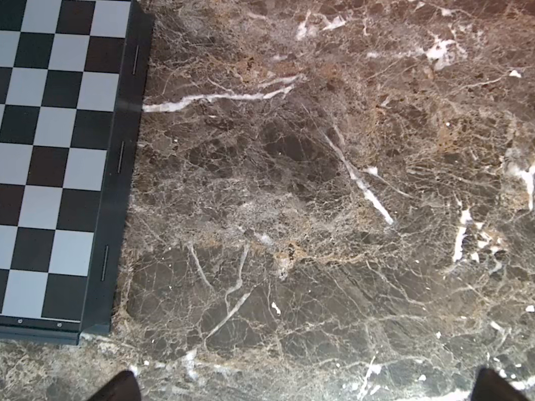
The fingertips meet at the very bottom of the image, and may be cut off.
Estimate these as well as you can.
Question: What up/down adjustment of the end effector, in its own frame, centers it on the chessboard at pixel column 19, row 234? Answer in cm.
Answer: down: 4.1

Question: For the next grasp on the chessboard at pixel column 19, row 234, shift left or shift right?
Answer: left

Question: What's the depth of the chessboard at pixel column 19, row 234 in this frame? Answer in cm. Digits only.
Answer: 23.5

